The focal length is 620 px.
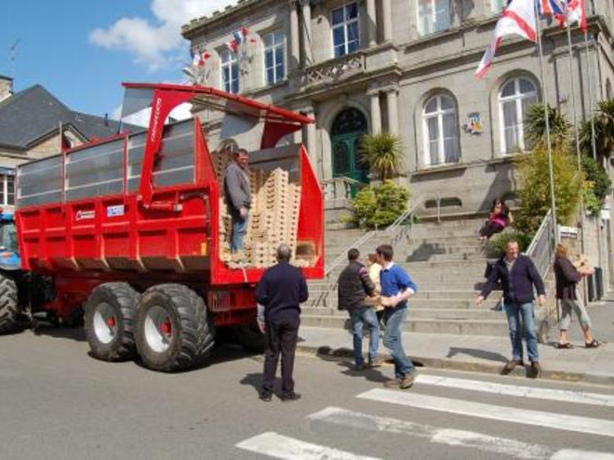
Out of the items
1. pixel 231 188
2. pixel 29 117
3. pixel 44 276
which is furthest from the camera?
pixel 29 117

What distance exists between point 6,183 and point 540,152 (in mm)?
27698

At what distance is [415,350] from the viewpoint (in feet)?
31.9

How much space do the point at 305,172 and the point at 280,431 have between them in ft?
16.5

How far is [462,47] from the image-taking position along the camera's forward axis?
2133 centimetres

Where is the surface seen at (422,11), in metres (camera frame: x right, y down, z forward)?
(4.26, -8.04, 22.64)

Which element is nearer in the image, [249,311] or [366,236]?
[249,311]

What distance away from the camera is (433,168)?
21.6 m

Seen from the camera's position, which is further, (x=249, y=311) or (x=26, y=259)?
(x=26, y=259)

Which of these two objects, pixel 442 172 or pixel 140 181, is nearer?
pixel 140 181

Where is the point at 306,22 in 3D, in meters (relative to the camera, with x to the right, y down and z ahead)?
(-0.02, -8.42, 25.10)

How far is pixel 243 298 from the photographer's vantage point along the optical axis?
9.09m

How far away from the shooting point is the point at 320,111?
2479 centimetres

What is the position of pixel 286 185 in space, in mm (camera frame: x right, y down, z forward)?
(-329, -703, 9745)

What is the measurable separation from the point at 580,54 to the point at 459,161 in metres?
5.01

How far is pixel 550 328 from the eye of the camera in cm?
1123

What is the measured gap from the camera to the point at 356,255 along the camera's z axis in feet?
29.5

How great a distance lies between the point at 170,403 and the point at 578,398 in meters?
4.53

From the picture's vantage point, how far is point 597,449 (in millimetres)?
5028

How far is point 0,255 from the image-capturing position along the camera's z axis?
12356 mm

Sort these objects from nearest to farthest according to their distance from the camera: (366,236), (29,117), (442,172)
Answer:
(366,236)
(442,172)
(29,117)

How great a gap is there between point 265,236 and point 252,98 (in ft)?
62.5

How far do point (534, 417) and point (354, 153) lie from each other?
18.6 m
